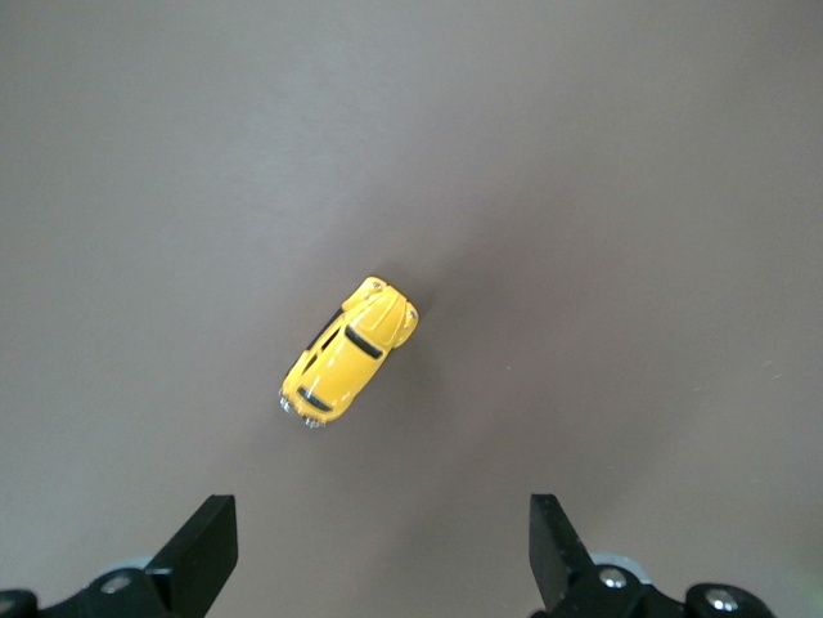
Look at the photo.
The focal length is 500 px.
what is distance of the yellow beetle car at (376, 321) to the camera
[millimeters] About 326 millimeters
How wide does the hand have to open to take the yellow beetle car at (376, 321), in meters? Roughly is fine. About 0.05 meters
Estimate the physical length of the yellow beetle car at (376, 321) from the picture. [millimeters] About 108 millimeters
